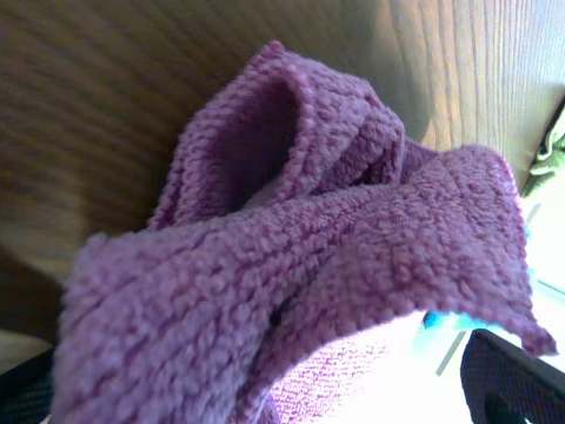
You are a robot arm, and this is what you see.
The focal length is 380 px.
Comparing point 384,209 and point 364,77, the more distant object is point 364,77.
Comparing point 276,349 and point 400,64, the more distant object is point 400,64.
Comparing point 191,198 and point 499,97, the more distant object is point 499,97.
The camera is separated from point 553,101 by 43.5 cm.
